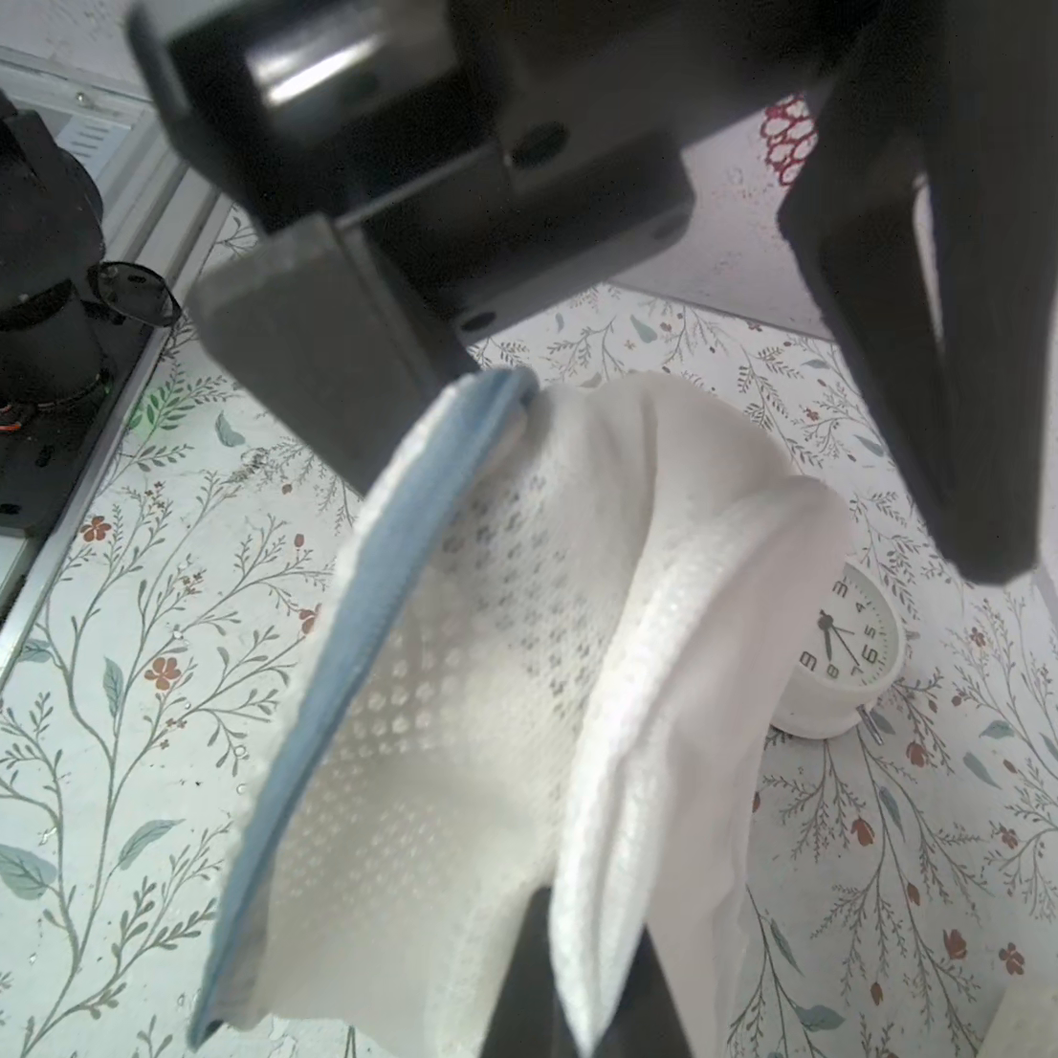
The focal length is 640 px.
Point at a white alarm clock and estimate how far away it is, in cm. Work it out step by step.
Position in the image: (853, 651)
Edges: (815, 738), (882, 585)
Size in pixels = sqrt((882 - 815)^2 + (738 - 585)^2) = 167 px
True size: about 10.6 cm
Depth = focal length * true size / size in pixels = 640 * 10.6 / 167 = 40.6 cm
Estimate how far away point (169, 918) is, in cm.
28.9
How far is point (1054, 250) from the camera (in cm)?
7.6
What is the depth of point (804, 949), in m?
0.359
